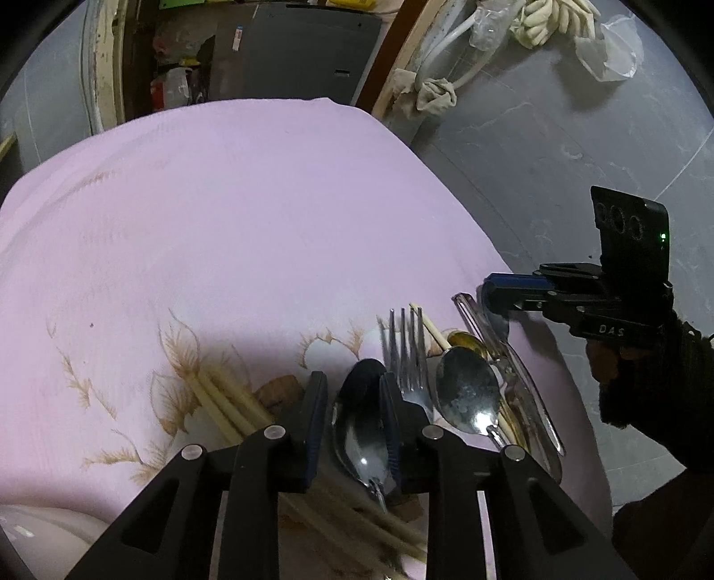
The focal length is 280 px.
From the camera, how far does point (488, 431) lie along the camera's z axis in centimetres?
13.6

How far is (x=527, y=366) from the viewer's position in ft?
0.59

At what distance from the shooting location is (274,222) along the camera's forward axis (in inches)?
6.15

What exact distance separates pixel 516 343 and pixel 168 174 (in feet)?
0.93

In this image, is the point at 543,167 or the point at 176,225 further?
the point at 543,167

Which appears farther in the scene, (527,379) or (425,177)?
(425,177)

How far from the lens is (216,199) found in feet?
0.48

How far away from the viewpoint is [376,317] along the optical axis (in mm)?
153

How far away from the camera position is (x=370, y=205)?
19.5 centimetres

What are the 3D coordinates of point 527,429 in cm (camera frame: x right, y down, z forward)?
(12.0, 8.2, 14.9)

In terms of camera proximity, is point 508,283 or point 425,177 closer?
point 508,283

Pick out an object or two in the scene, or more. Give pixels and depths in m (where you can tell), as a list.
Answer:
- steel spoon (359,428): 0.110 m
- grey tiled floor (558,147): 0.397 m
- rag-wrapped post (433,94): 0.471 m
- pink cloth (268,223): 0.155 m
- fork (408,357): 0.147 m
- gold spoon (464,341)

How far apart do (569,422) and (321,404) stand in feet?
0.74

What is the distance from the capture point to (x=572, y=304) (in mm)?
142

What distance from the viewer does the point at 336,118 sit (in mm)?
250

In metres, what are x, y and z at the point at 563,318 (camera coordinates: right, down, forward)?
(0.144, 0.005, 0.147)

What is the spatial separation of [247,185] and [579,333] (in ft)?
0.81

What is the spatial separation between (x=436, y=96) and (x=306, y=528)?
29.16 inches
